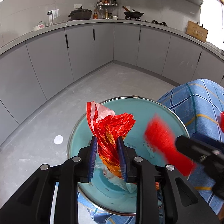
> Given the red plastic wrapper at 109,131 and pixel 63,77, return the one farther from the camera.
pixel 63,77
> Report the point-to-point distance between pixel 168,73 and the red plastic wrapper at 109,131.
59.6 inches
> Pixel 155,69 closer than 90 inches to the lens? Reply YES or NO.
YES
> Depth to pixel 185,91, please.
10.9 inches
> Straight-line distance, pixel 103,29 to pixel 109,43?
10.5 inches
> what is distance between pixel 185,91 and pixel 155,69
50.2 inches
